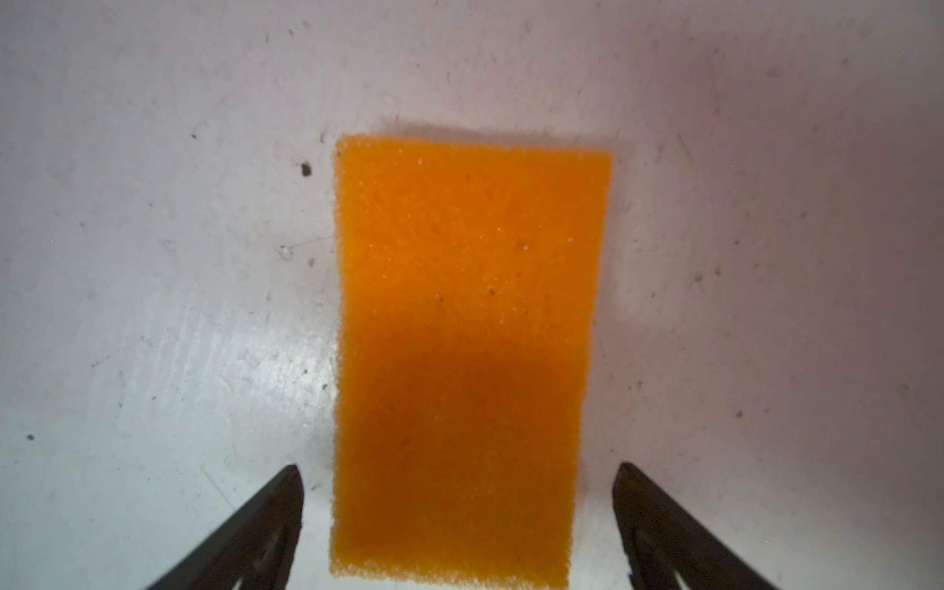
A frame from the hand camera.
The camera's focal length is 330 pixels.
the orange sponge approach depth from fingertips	0.023 m.
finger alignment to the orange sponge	0.006 m to the right; 0.063 m up.
